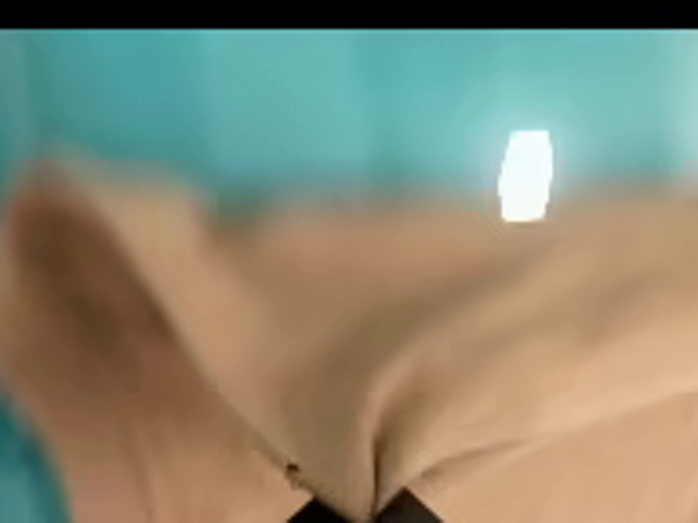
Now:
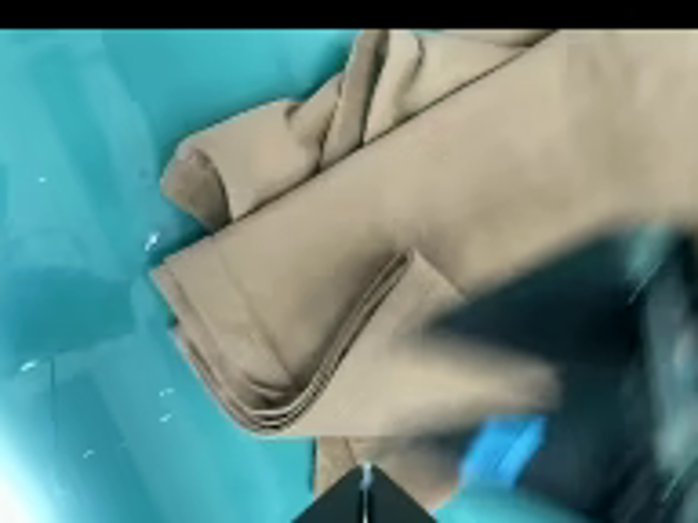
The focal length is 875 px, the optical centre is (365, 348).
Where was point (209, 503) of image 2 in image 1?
out of view
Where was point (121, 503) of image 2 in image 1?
out of view
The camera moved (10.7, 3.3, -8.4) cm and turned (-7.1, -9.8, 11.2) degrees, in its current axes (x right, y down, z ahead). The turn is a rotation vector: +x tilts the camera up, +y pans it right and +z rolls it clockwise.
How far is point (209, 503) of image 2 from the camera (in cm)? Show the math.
In image 1: out of view, so can't triangulate
Depth by eye ≈ 38.3 cm
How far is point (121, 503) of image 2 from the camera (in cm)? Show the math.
In image 1: out of view, so can't triangulate
Depth by eye ≈ 36.8 cm
